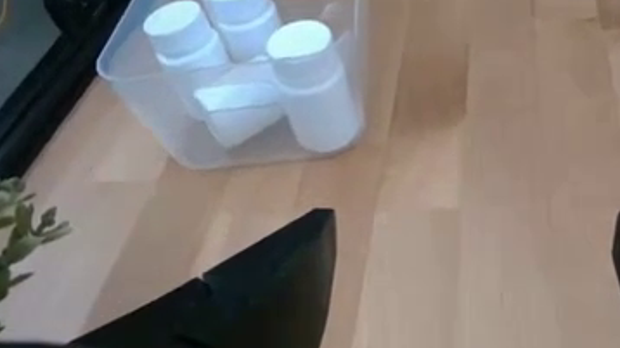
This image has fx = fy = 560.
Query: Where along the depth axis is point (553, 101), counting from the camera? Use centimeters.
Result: 32.8
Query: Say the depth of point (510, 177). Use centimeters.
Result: 29.9
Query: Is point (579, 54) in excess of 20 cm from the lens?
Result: Yes.
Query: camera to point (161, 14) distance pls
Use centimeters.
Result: 36.0
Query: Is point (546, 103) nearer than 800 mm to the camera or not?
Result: Yes.
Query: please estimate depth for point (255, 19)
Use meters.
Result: 0.367
